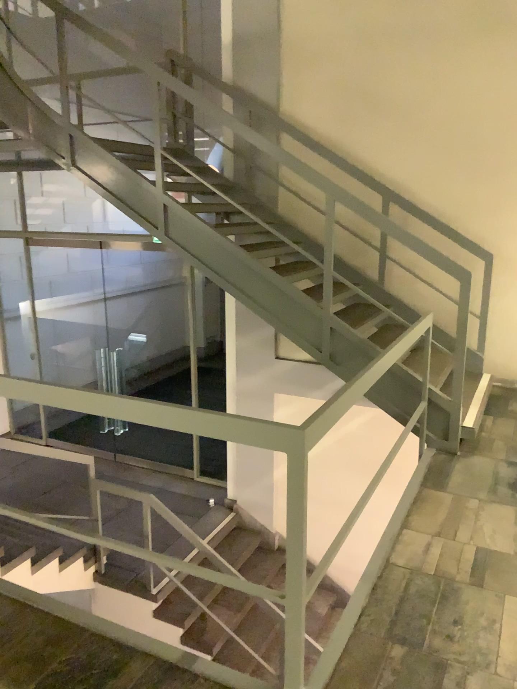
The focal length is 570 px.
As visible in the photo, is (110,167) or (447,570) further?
(110,167)

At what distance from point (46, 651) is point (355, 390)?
1401mm

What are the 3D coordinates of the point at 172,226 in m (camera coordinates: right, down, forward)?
(-0.62, -0.80, 4.14)

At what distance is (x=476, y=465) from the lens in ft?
11.0

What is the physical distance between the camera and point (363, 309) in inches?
175

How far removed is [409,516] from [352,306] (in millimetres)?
2025

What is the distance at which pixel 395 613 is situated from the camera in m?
2.15

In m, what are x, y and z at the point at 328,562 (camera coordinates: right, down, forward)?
(0.25, 0.79, 2.01)

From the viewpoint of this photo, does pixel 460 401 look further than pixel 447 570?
Yes

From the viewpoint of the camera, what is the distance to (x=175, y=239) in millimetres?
4164

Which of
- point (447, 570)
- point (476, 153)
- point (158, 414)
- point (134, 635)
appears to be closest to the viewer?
point (158, 414)

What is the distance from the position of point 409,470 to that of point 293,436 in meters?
1.45

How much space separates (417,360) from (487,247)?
1.67 metres

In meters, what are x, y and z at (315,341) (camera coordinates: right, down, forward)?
(0.39, 0.03, 3.89)

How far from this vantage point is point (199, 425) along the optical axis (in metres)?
1.78

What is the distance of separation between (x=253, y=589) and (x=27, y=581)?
1147 mm

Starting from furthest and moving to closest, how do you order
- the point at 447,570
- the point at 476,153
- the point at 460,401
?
1. the point at 476,153
2. the point at 460,401
3. the point at 447,570

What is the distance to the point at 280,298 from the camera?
3.94 meters

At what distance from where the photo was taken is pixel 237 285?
4.06 meters

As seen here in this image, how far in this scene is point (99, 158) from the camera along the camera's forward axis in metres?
4.38

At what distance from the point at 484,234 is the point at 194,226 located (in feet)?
7.76

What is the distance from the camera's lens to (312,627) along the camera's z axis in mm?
1857

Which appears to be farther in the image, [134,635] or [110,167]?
[110,167]
